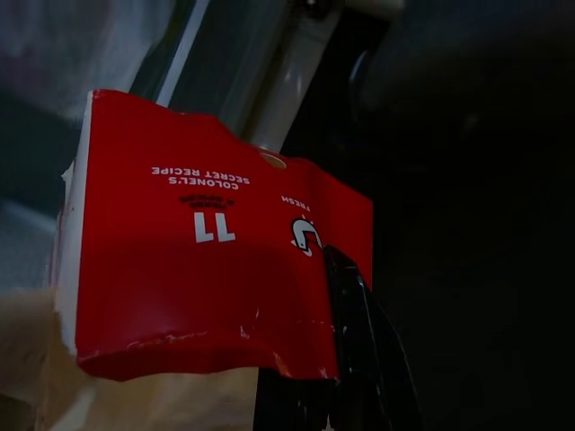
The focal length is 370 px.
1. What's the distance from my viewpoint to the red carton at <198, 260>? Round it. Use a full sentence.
The distance between the lens and the red carton at <198, 260> is 7 centimeters.
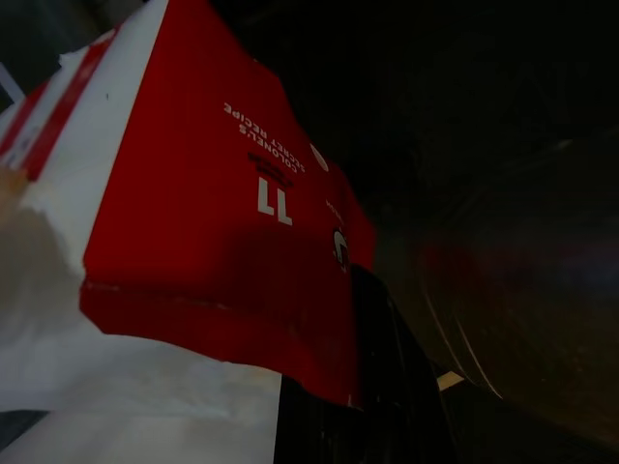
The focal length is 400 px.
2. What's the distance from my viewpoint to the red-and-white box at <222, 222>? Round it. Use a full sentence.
The distance between the lens and the red-and-white box at <222, 222> is 6 centimeters.
